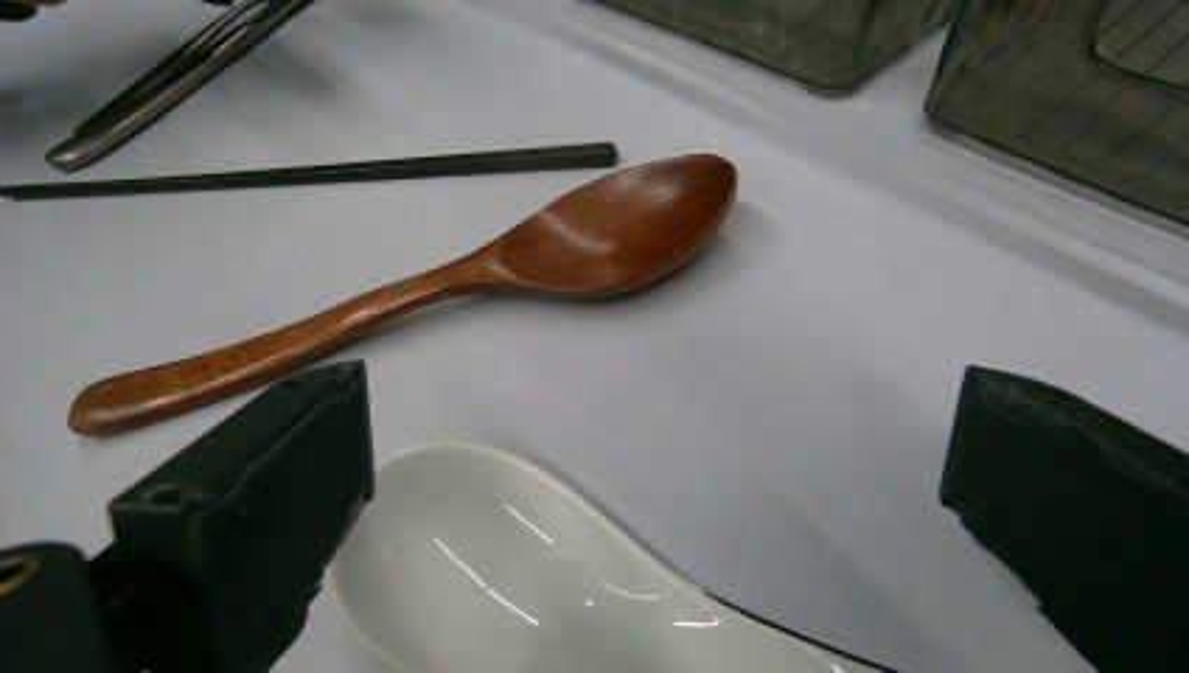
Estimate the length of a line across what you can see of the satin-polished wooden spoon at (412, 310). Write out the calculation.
Real size: about 17.7 cm
Endpoints: (85, 433), (733, 190)
Size in the image = sqrt((733 - 85)^2 + (433 - 190)^2) = 692 px
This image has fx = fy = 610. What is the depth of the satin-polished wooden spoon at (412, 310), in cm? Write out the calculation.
Depth = focal length * real size / size in the image = 610 * 17.7 / 692 = 15.6 cm
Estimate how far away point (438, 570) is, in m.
0.116
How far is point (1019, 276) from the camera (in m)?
0.150
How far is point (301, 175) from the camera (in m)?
0.216
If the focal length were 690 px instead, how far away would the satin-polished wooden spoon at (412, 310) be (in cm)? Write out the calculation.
Depth = focal length * real size / size in the image = 690 * 17.7 / 692 = 17.6 cm
